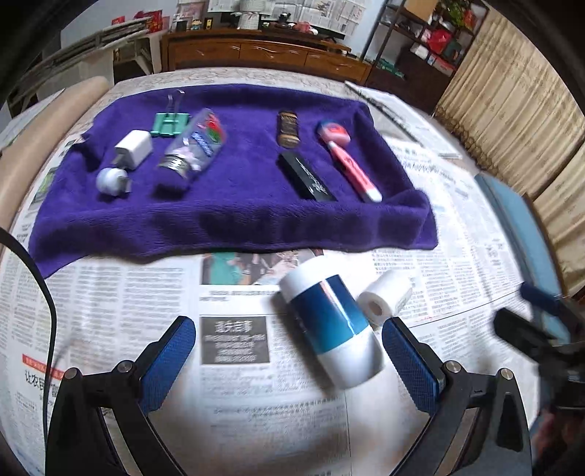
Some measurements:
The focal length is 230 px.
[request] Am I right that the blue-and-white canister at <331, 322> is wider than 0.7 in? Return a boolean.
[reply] True
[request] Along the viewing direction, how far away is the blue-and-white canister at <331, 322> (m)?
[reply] Roughly 0.111 m.
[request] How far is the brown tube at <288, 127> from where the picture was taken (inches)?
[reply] Roughly 8.6 in.
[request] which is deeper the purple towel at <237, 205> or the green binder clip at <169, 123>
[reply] The green binder clip.
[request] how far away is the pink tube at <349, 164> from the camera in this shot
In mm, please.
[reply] Roughly 205 mm.
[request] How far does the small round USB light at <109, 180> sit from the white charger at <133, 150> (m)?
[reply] Roughly 0.036 m.
